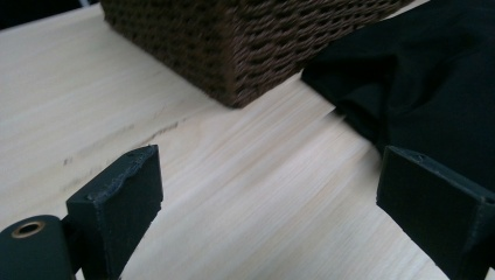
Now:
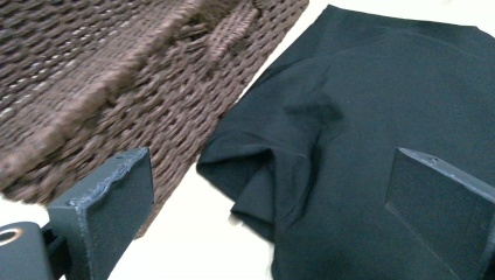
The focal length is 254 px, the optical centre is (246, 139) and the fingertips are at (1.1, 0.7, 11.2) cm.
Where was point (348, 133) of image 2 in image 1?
[485, 52]
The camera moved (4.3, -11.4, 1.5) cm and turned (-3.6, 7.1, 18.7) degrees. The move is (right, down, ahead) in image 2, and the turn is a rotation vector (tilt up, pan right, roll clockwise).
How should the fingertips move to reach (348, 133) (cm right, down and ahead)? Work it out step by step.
In image 1: (485, 52)
Lens distortion: small
Corrected for the turn = (485, 52) rotated by (3.6, -7.1, -18.7) degrees = (399, -20)
Shift in y = -20 - 133 = -153 px
Pixels from centre = -20 - 139 = -159 px
Depth = (focal length × move down - pixels from centre × move ahead) / shift = (254 × (-11.4) - (-159) × 1.5) / (-153) = (-2895.6 - (-238.5)) / (-153) = -2657.1 / (-153) = 17.4 cm
Right of the camera = (x - centre x) × depth / focal length = (348 - 246) × 17.4 / 254 = 7.0 cm
Down from the camera = (y - centre y) × depth / focal length = (133 - 139) × 17.4 / 254 = -0.4 cm
From the fingertips = (right, down, depth) - fingertips = (7.0, -0.4, 17.4) - (1.1, 0.7, 11.2) = (5.9, -1.1, 6.2) cm
Would the fingertips close on that exact spot? no
